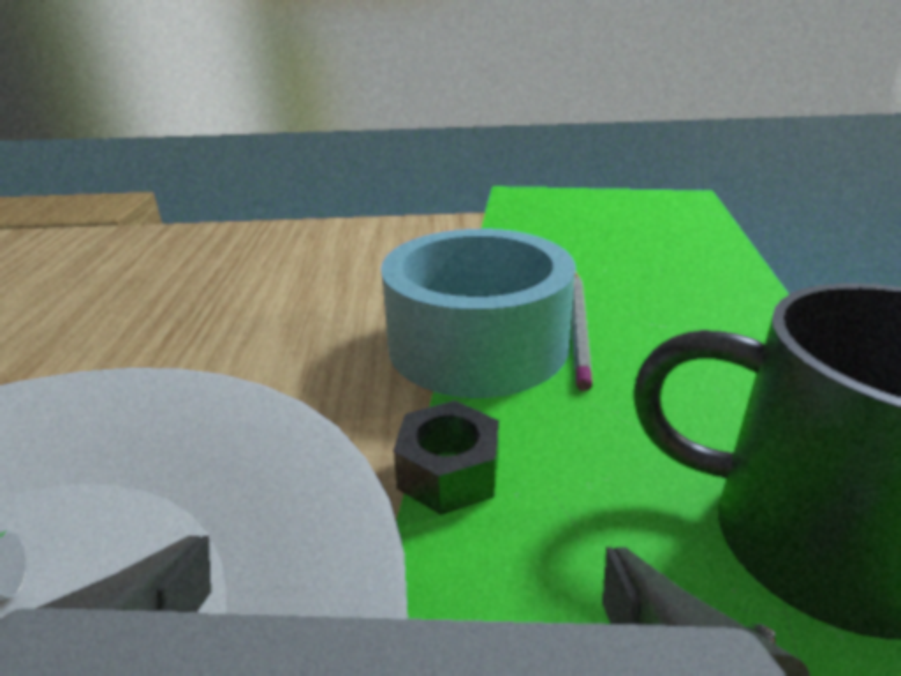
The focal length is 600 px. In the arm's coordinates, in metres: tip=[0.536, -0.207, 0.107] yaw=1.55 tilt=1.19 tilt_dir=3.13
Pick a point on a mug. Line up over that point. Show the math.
Mug: at (806, 451)
Going straight down, the gripper lands: below the image
Gap right in the image ≈ 0.109 m
Gap up in the image ≈ 0.035 m
Image right, in the arm's axes = (cos(yaw), sin(yaw)) = (cos(1.55), sin(1.55)) = (0.021, 1.000)
Image up, in the arm's axes = (-sin(yaw), cos(yaw)) = (-1.000, 0.021)
Move = gap right × image right + gap up × image up = 0.109 × (0.021, 1.000) + 0.035 × (-1.000, 0.021) = (-0.033, 0.110) m
Goal = tip + move = (0.536, -0.207) + (-0.033, 0.110) = (0.503, -0.097) m
Distance to move = √((-0.033)² + 0.110²) = 0.115 m
Lined up to begin with (within 0.02 m)? 0.115 ≥ 0.02, so no
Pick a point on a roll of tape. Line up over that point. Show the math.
Roll of tape: at (477, 328)
Going straight down, the gripper lands: below the image
Gap right in the image ≈ 0.020 m
Gap up in the image ≈ 0.137 m
Image right, in the arm's axes = (cos(yaw), sin(yaw)) = (cos(1.55), sin(1.55)) = (0.021, 1.000)
Image up, in the arm's axes = (-sin(yaw), cos(yaw)) = (-1.000, 0.021)
Move = gap right × image right + gap up × image up = 0.020 × (0.021, 1.000) + 0.137 × (-1.000, 0.021) = (-0.137, 0.023) m
Goal = tip + move = (0.536, -0.207) + (-0.137, 0.023) = (0.399, -0.184) m
Distance to move = √((-0.137)² + 0.023²) = 0.139 m
Lined up to begin with (within 0.02 m)? 0.139 ≥ 0.02, so no
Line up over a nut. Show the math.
Nut: at (447, 474)
Going straight down, the gripper lands: below the image
Gap right in the image ≈ 0.008 m
Gap up in the image ≈ 0.065 m
Image right, in the arm's axes = (cos(yaw), sin(yaw)) = (cos(1.55), sin(1.55)) = (0.021, 1.000)
Image up, in the arm's axes = (-sin(yaw), cos(yaw)) = (-1.000, 0.021)
Move = gap right × image right + gap up × image up = 0.008 × (0.021, 1.000) + 0.065 × (-1.000, 0.021) = (-0.065, 0.009) m
Goal = tip + move = (0.536, -0.207) + (-0.065, 0.009) = (0.471, -0.198) m
Distance to move = √((-0.065)² + 0.009²) = 0.066 m
Lined up to begin with (within 0.02 m)? 0.066 ≥ 0.02, so no
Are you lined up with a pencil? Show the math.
Pencil: at (579, 338)
Going straight down, the gripper lands: below the image
Gap right in the image ≈ 0.074 m
Gap up in the image ≈ 0.178 m
Image right, in the arm's axes = (cos(yaw), sin(yaw)) = (cos(1.55), sin(1.55)) = (0.021, 1.000)
Image up, in the arm's axes = (-sin(yaw), cos(yaw)) = (-1.000, 0.021)
Move = gap right × image right + gap up × image up = 0.074 × (0.021, 1.000) + 0.178 × (-1.000, 0.021) = (-0.176, 0.078) m
Goal = tip + move = (0.536, -0.207) + (-0.176, 0.078) = (0.360, -0.129) m
Distance to move = √((-0.176)² + 0.078²) = 0.193 m
Lined up (within 0.02 m)? 0.193 ≥ 0.02, so no
